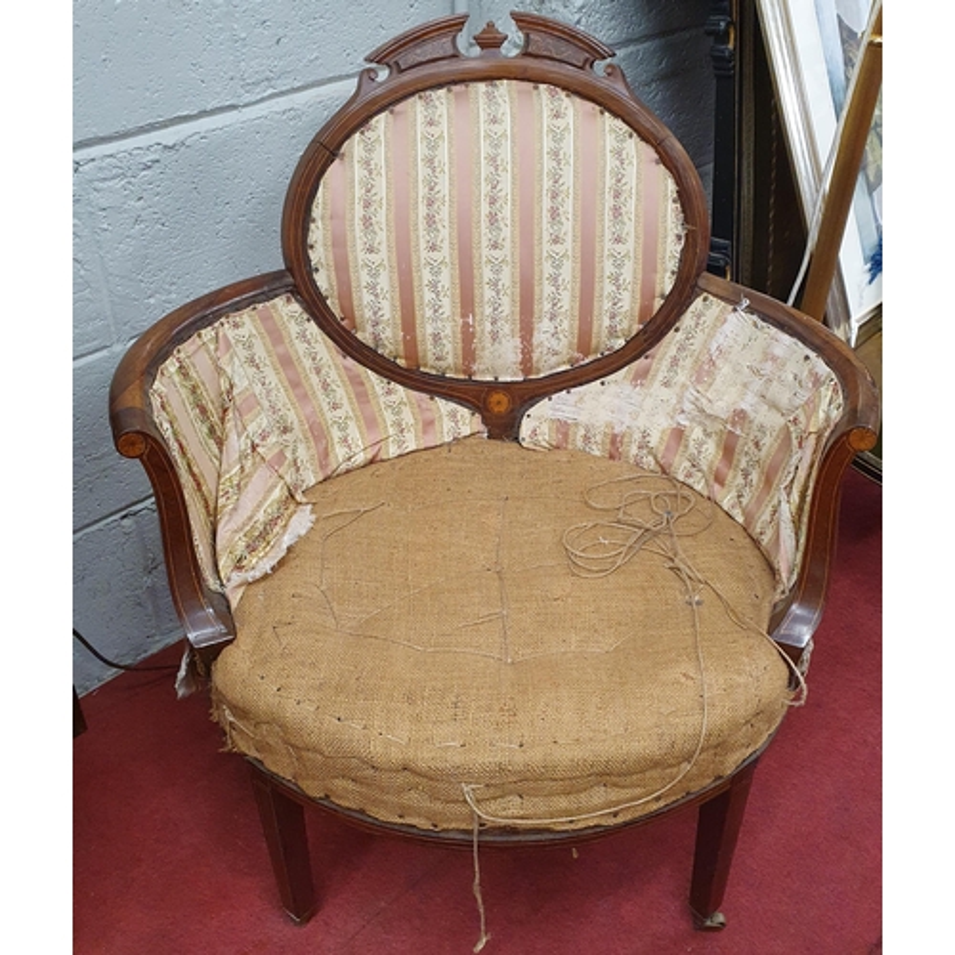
length (the seat cushion) (m): 0.5
the dark wood chair frame width (real) (m): 0.7
closest between the dark wood chair frame and the seat cushion: seat cushion
